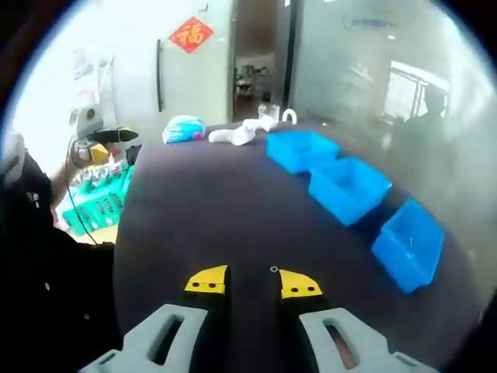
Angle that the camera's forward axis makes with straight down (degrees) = 53°
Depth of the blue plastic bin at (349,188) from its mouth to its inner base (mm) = 47 mm
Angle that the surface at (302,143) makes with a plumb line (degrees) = 22°
